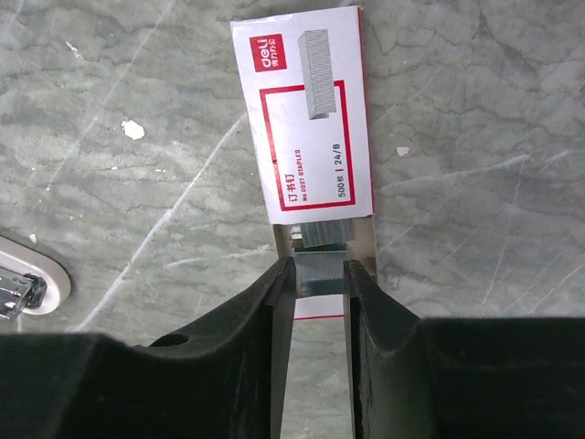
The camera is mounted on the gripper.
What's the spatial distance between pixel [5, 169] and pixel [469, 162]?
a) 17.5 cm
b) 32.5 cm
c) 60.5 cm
a

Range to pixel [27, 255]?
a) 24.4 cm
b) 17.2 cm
b

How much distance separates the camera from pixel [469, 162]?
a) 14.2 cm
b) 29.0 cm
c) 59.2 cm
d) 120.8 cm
a

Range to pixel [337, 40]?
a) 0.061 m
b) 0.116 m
b

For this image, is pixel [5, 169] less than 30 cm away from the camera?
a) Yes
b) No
a

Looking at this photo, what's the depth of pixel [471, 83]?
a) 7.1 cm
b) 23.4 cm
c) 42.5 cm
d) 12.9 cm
d

